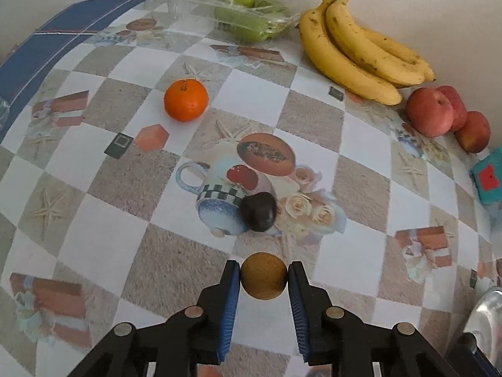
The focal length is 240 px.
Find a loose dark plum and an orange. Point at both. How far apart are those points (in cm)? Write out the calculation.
Loose dark plum: pixel (258, 212), depth ~ 16.6 cm
Orange: pixel (185, 100), depth ~ 17.5 cm
Difference across the image ~ 11.0 cm
Depth difference = 17.5 - 16.6 = 0.9 cm
Total distance = sqrt(difference across the image**2 + depth difference**2) = sqrt(11.0**2 + 0.9**2) = 11.0 cm
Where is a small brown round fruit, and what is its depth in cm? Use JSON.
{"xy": [264, 277], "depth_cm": 11.1}
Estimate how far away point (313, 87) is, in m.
0.248
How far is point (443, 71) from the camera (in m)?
0.281
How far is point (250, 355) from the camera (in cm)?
14.6
